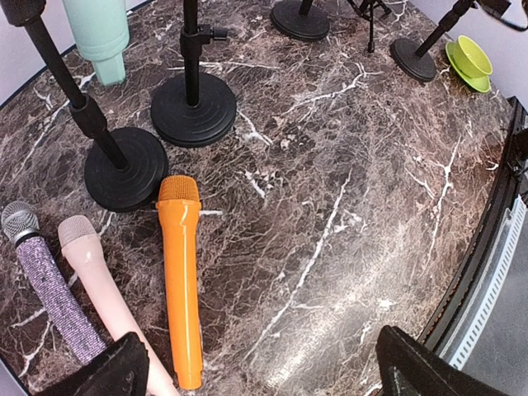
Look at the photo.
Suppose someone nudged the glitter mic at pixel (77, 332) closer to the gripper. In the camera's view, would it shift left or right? right
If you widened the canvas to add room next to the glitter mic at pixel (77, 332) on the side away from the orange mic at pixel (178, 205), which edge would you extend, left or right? left
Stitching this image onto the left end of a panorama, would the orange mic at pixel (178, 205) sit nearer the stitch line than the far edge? no
